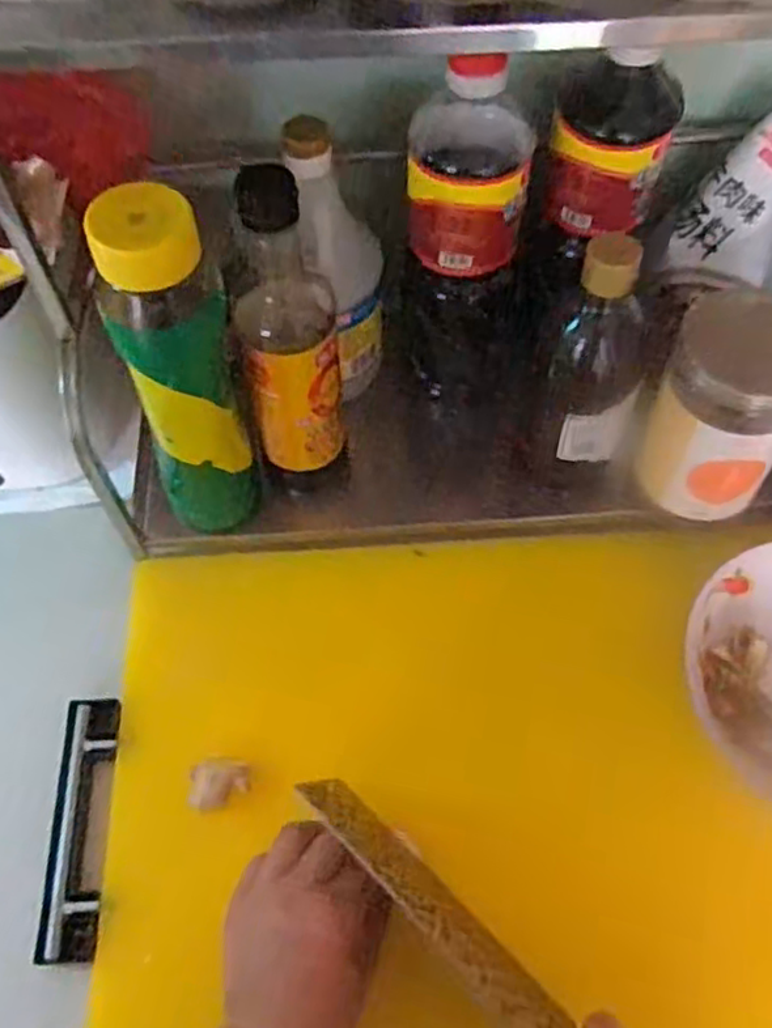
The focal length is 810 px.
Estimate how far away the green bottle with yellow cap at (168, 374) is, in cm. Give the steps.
Endpoints: (122, 183), (239, 528)
Actual size ≈ 22.4 cm
Apparent size = √((239 - 122)² + (528 - 183)²) = 364 px
Distance from the camera = focal length × actual size / apparent size = 810 × 22.4 / 364 = 49.8 cm
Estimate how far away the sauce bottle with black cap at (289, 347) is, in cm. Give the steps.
Endpoints: (270, 163), (300, 492)
Actual size ≈ 21.0 cm
Apparent size = √((300 - 270)² + (492 - 163)²) = 330 px
Distance from the camera = focal length × actual size / apparent size = 810 × 21.0 / 330 = 51.5 cm
